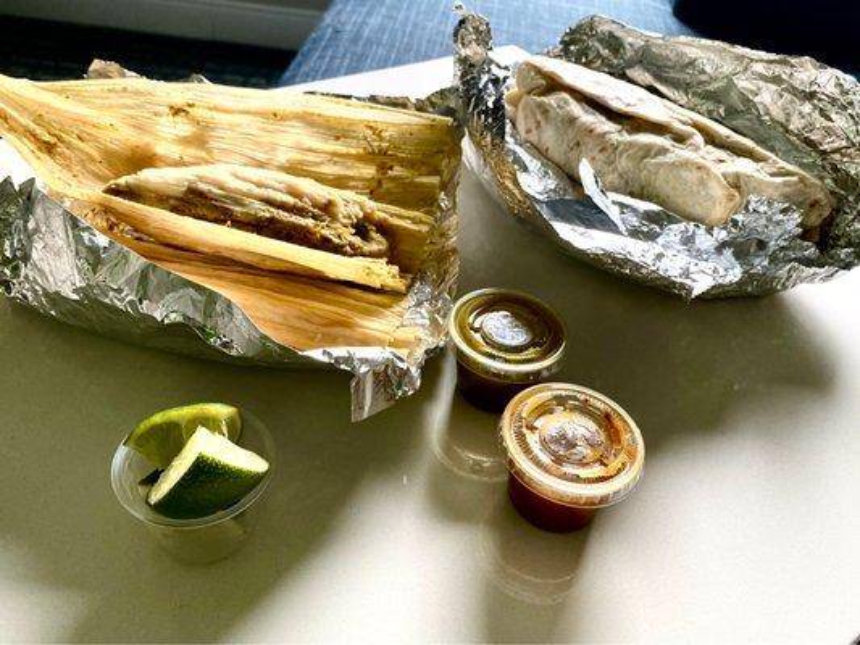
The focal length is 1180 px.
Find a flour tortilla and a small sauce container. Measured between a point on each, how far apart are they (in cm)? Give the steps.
Flour tortilla: at (652, 144), depth ≈ 64.4 cm
Small sauce container: at (568, 455), depth ≈ 51.3 cm
Difference across the image ≈ 16.6 cm
Depth difference = 64.4 - 51.3 = 13.1 cm
Total distance = sqrt(difference across the image^2 + depth difference^2) = sqrt(16.6^2 + 13.1^2) = 21.1 cm
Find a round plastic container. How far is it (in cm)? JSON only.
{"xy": [194, 529], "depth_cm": 47.9}
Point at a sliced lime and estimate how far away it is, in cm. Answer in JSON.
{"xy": [207, 478], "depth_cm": 46.9}
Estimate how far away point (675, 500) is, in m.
0.544
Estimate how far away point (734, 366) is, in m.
0.618
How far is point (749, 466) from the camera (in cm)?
56.3
